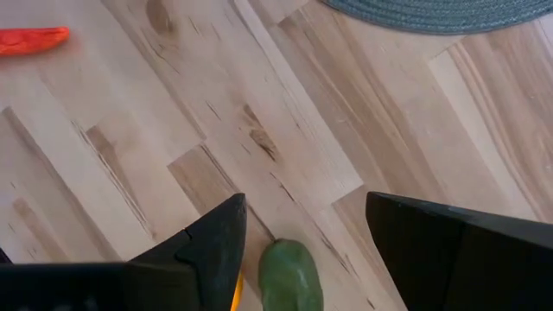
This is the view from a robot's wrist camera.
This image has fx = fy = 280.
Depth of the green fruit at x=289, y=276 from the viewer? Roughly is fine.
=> 20 cm.
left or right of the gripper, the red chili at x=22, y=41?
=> Left.
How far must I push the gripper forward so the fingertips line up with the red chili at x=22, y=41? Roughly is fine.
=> 14 cm.
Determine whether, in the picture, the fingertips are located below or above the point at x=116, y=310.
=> Above.
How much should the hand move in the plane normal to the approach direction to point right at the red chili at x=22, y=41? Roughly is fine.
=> Left: 22 cm; up: 6 cm.
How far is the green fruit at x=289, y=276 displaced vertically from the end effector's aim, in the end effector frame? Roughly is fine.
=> Down: 10 cm.
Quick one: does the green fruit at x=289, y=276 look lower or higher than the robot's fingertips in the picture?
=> Lower.
